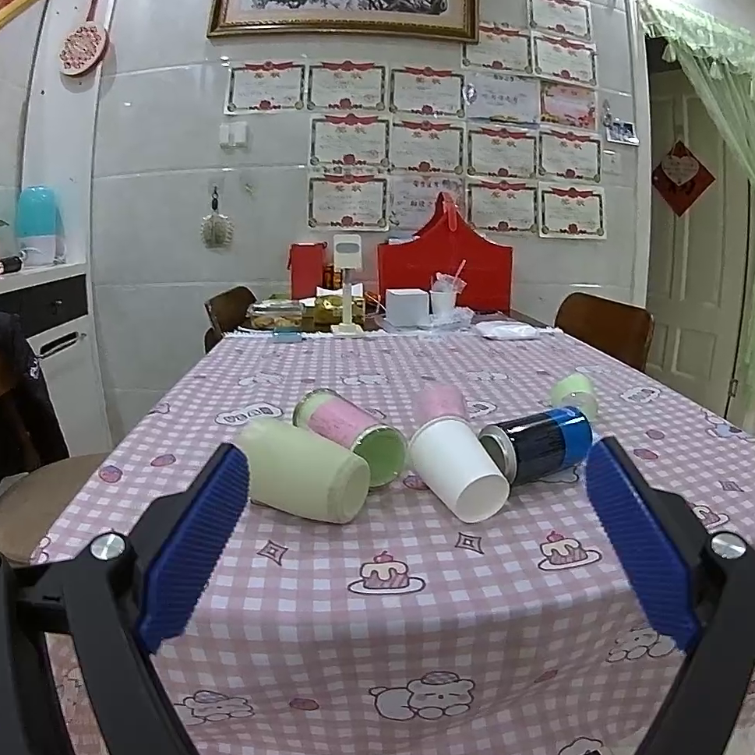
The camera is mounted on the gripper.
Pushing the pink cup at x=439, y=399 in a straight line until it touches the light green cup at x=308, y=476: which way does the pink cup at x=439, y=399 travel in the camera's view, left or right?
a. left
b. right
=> a
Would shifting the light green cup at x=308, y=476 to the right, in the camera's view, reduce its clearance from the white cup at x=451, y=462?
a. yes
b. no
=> a
